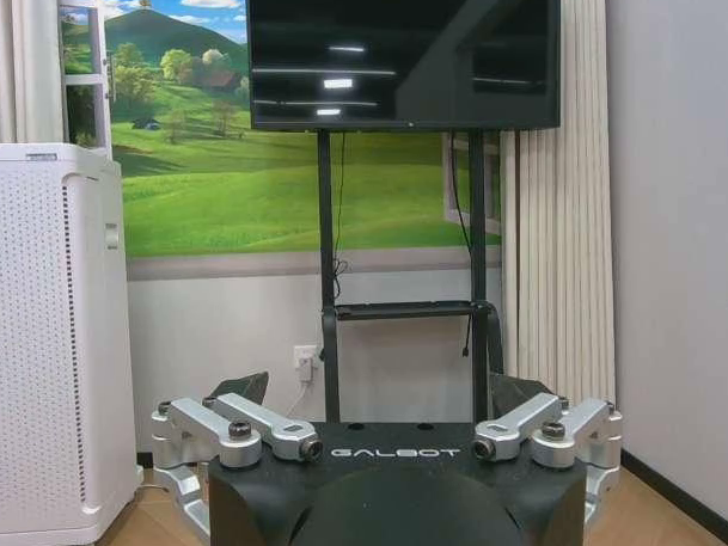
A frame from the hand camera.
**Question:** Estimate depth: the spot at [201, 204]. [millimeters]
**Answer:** The spot at [201, 204] has a depth from the camera of 1627 mm.

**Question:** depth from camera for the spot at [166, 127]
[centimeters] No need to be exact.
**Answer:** The spot at [166, 127] lies at roughly 160 cm from the camera.

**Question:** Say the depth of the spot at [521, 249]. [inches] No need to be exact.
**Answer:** The distance between the lens and the spot at [521, 249] is 62 in.

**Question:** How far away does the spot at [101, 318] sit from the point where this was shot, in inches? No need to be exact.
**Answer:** Measured from the camera, the spot at [101, 318] is 48 in away.

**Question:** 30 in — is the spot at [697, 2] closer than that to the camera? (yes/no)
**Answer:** No

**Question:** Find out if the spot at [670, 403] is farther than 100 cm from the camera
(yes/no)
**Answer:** Yes

